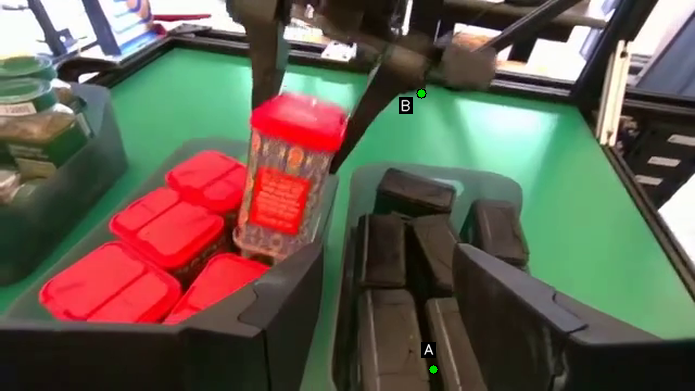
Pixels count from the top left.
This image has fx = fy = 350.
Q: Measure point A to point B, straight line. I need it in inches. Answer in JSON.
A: {"value_in": 18.7}
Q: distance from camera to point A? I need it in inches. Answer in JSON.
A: {"value_in": 6.9}
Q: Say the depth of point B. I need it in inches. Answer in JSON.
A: {"value_in": 22.4}
